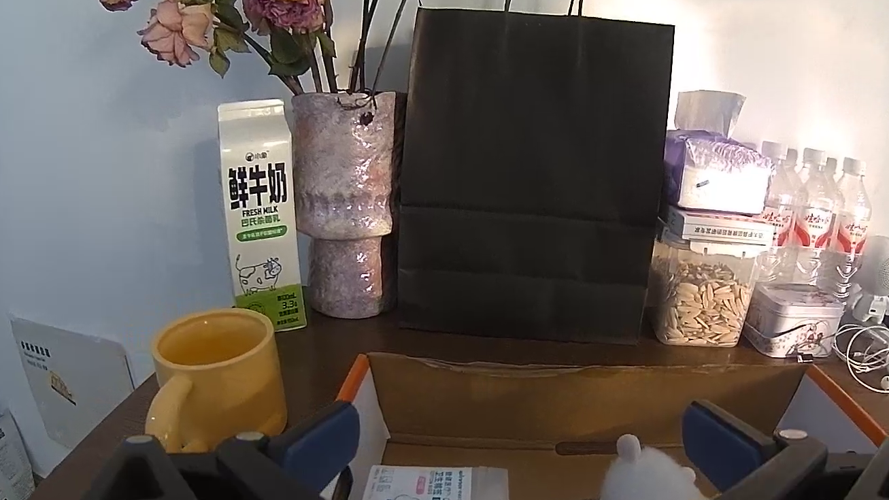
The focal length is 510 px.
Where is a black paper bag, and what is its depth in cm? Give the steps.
Position in the image: (534, 128)
Opposite edges: (404, 136), (663, 156)
Size in the image = √((663 − 404)² + (156 − 136)²) = 260 px
Physical size ≈ 24.7 cm
Distance from the camera = focal length × physical size / size in the image = 510 × 24.7 / 260 = 48.5 cm
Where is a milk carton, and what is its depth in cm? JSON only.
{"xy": [254, 134], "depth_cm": 41.6}
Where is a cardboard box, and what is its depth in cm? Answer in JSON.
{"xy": [549, 426], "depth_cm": 34.1}
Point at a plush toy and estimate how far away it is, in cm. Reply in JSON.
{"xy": [647, 490], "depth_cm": 23.8}
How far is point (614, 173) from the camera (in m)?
0.469
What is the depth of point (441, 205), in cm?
48.8
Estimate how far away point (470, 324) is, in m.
0.520
